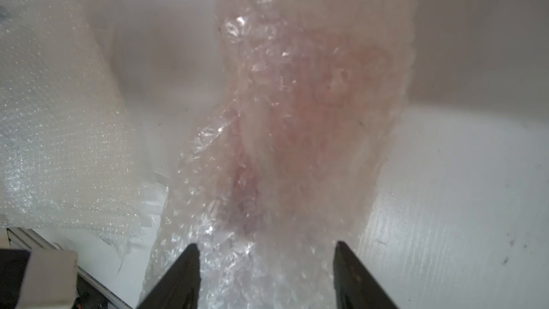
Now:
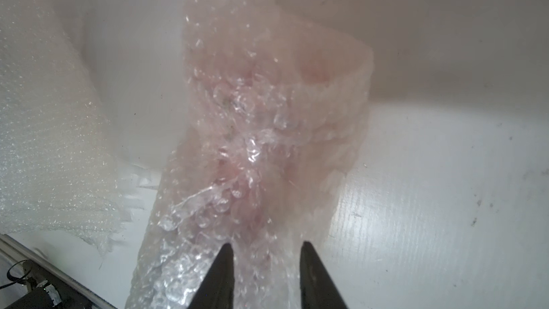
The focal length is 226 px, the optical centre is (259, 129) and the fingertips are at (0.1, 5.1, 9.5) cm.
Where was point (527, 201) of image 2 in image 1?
out of view
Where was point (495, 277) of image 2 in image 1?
out of view
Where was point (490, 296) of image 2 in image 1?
out of view
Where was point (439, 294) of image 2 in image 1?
out of view
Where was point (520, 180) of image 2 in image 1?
out of view
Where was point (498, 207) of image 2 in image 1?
[533, 249]
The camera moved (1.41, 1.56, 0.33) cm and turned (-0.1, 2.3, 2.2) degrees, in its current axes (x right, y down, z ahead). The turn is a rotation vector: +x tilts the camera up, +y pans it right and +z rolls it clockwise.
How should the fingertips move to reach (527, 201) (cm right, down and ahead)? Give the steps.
In image 1: out of view, so can't triangulate
Depth by eye ≈ 13.2 cm
Right of the camera ≈ 15.7 cm
Down from the camera ≈ 4.0 cm
Offset = (right, down, depth) - fingertips = (15.7, 4.0, 13.2) - (0.1, 5.1, 9.5) = (15.6, -1.1, 3.7) cm
Between the fingers? no
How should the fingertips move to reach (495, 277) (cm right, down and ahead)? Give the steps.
In image 1: out of view, so can't triangulate
Depth by eye ≈ 14.4 cm
Right of the camera ≈ 15.1 cm
Down from the camera ≈ 8.9 cm
Offset = (right, down, depth) - fingertips = (15.1, 8.9, 14.4) - (0.1, 5.1, 9.5) = (15.0, 3.8, 4.9) cm
Between the fingers? no
